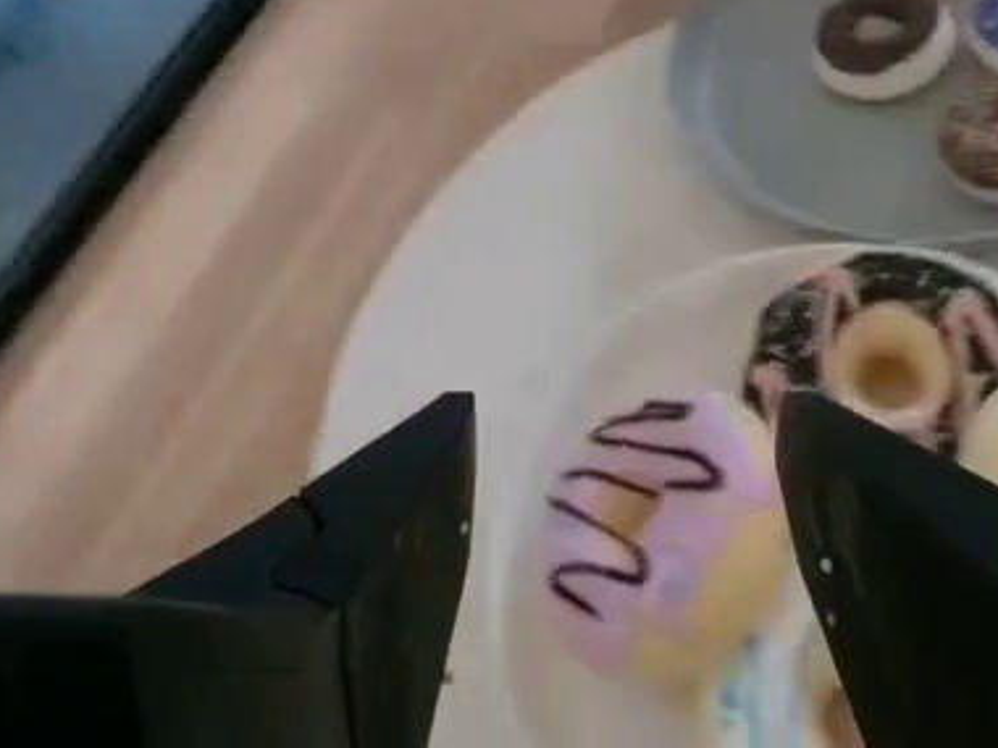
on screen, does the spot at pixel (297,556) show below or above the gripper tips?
Below
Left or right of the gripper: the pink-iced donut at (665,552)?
right
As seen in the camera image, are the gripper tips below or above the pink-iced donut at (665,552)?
Above
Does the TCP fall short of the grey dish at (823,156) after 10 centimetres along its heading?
Yes
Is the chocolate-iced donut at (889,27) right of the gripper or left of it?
right
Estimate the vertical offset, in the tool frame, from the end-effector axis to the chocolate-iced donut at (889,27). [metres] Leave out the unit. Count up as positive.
0.038
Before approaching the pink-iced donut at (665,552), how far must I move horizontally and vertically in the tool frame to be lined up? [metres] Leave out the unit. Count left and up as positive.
[-0.024, -0.078]
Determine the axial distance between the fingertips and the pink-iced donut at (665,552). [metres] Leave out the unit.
0.077
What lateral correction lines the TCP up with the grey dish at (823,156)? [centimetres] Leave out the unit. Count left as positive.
-10.1
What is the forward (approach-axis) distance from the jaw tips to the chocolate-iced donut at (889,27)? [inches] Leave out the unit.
9.2
